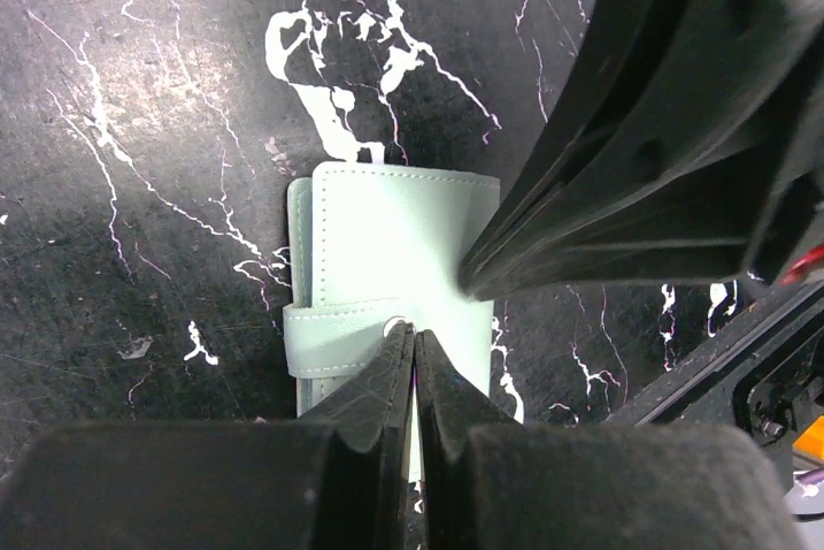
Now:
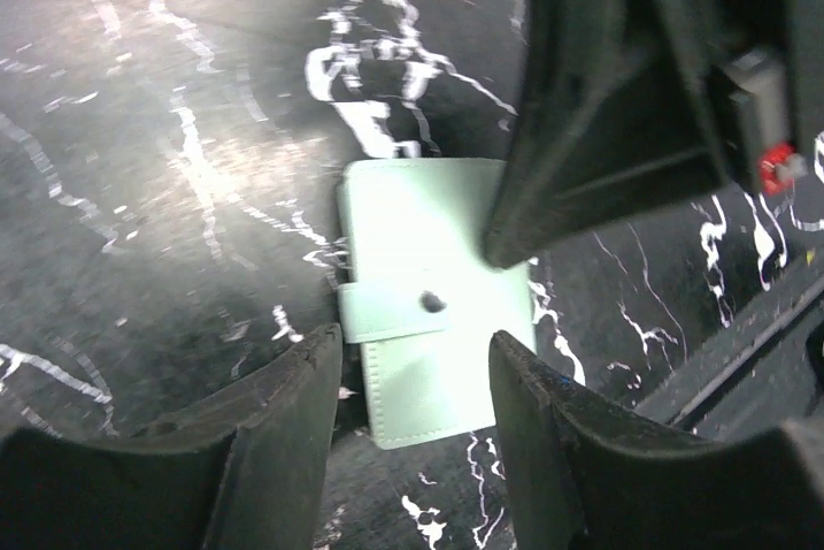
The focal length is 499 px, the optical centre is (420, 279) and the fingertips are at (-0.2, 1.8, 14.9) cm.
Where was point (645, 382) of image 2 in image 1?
[582, 423]
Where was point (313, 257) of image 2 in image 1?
[243, 267]
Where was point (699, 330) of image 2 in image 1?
[642, 374]
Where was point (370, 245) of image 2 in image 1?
[335, 266]
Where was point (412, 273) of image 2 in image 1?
[379, 301]
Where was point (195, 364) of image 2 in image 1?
[78, 384]
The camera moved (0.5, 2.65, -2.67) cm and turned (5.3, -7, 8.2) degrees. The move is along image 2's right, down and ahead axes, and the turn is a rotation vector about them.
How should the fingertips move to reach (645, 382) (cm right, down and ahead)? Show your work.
Same point in image 1: (582, 423)
Lens distortion: small
Corrected for the turn = (582, 423) rotated by (-5.3, 7, -8.2) degrees = (683, 452)
Shift in y = 452 - 382 = 70 px
Pixels from centre = 452 - 279 = 173 px
Depth = (focal length * move down - pixels from centre * move ahead) / shift = (499 * 2.65 - 173 * (-2.67)) / 70 = (1322.35 - (-461.91)) / 70 = 1784.26 / 70 = 25.5 cm
Right of the camera = (x - centre x) * depth / focal length = (645 - 420) * 25.5 / 499 = 11.5 cm
Down from the camera = (y - centre y) * depth / focal length = (382 - 279) * 25.5 / 499 = 5.3 cm
Offset = (right, down, depth) - fingertips = (11.5, 5.3, 25.5) - (-0.2, 1.8, 14.9) = (11.7, 3.5, 10.6) cm
Between the fingers? no
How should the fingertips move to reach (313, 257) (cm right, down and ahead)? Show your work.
Same point in image 1: (243, 267)
Lens distortion: small
Corrected for the turn = (243, 267) rotated by (-5.3, 7, -8.2) degrees = (312, 333)
Shift in y = 333 - 257 = 76 px
Pixels from centre = 333 - 279 = 54 px
Depth = (focal length * move down - pixels from centre * move ahead) / shift = (499 * 2.65 - 54 * (-2.67)) / 76 = (1322.35 - (-144.18)) / 76 = 1466.53 / 76 = 19.3 cm
Right of the camera = (x - centre x) * depth / focal length = (313 - 420) * 19.3 / 499 = -4.1 cm
Down from the camera = (y - centre y) * depth / focal length = (257 - 279) * 19.3 / 499 = -0.9 cm
Offset = (right, down, depth) - fingertips = (-4.1, -0.9, 19.3) - (-0.2, 1.8, 14.9) = (-3.9, -2.7, 4.4) cm
Between the fingers? no
